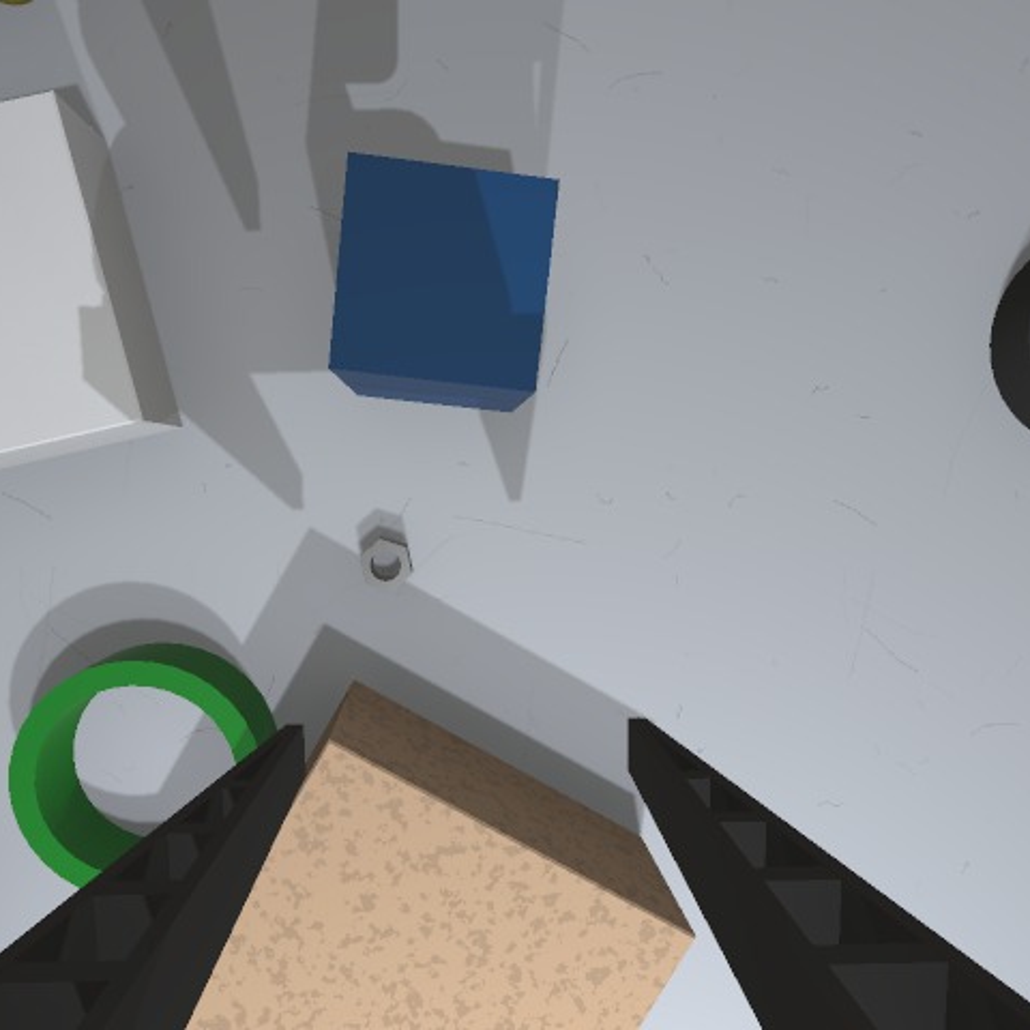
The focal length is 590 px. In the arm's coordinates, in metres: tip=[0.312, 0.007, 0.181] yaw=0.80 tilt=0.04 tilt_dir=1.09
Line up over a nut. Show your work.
Nut: pixel (376, 576)
Spot straight below the gripper: (454, 621)
Offset right in the picture ≈ -0.032 m
Offset up in the picture ≈ 0.022 m
Picture right, in the arm's axes = (cos(yaw), sin(yaw)) = (cos(0.80), sin(0.80)) = (0.697, 0.717)
Picture up, in the arm's axes = (-sin(yaw), cos(yaw)) = (-0.717, 0.697)
Move = offset right · picture right + offset up · picture up = -0.032 · (0.697, 0.717) + 0.022 · (-0.717, 0.697) = (-0.038, -0.008) m
Goal = tip + move = (0.312, 0.007) + (-0.038, -0.008) = (0.274, -0.001) m
Distance to move = √((-0.038)² + (-0.008)²) = 0.039 m
Lined up before moving (within 0.02 m)? 0.039 ≥ 0.02, so no
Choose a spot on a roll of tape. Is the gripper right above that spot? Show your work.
Roll of tape: pixel (52, 741)
Spot straight below the gripper: (454, 621)
Offset right in the picture ≈ -0.158 m
Offset up in the picture ≈ -0.039 m
Picture right, in the arm's axes = (cos(yaw), sin(yaw)) = (cos(0.80), sin(0.80)) = (0.697, 0.717)
Picture up, in the arm's axes = (-sin(yaw), cos(yaw)) = (-0.717, 0.697)
Move = offset right · picture right + offset up · picture up = -0.158 · (0.697, 0.717) + (-0.039) · (-0.717, 0.697) = (-0.082, -0.140) m
Goal = tip + move = (0.312, 0.007) + (-0.082, -0.140) = (0.230, -0.133) m
Distance to move = √((-0.082)² + (-0.140)²) = 0.162 m
Lined up (within 0.02 m)? 0.162 ≥ 0.02, so no
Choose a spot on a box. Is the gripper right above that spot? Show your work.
Box: pixel (443, 898)
Spot straight below the gripper: (454, 621)
Offset right in the picture ≈ -0.007 m
Offset up in the picture ≈ -0.079 m
Picture right, in the arm's axes = (cos(yaw), sin(yaw)) = (cos(0.80), sin(0.80)) = (0.697, 0.717)
Picture up, in the arm's axes = (-sin(yaw), cos(yaw)) = (-0.717, 0.697)
Move = offset right · picture right + offset up · picture up = -0.007 · (0.697, 0.717) + (-0.079) · (-0.717, 0.697) = (0.052, -0.060) m
Goal = tip + move = (0.312, 0.007) + (0.052, -0.060) = (0.364, -0.053) m
Distance to move = √(0.052² + (-0.060)²) = 0.079 m
Lined up (within 0.02 m)? 0.079 ≥ 0.02, so no
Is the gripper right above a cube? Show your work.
Cube: pixel (440, 282)
Spot straight below the gripper: (454, 621)
Offset right in the picture ≈ -0.005 m
Offset up in the picture ≈ 0.121 m
Picture right, in the arm's axes = (cos(yaw), sin(yaw)) = (cos(0.80), sin(0.80)) = (0.697, 0.717)
Picture up, in the arm's axes = (-sin(yaw), cos(yaw)) = (-0.717, 0.697)
Move = offset right · picture right + offset up · picture up = -0.005 · (0.697, 0.717) + 0.121 · (-0.717, 0.697) = (-0.090, 0.081) m
Goal = tip + move = (0.312, 0.007) + (-0.090, 0.081) = (0.222, 0.088) m
Distance to move = √((-0.090)² + 0.081²) = 0.121 m
Lined up (within 0.02 m)? 0.121 ≥ 0.02, so no
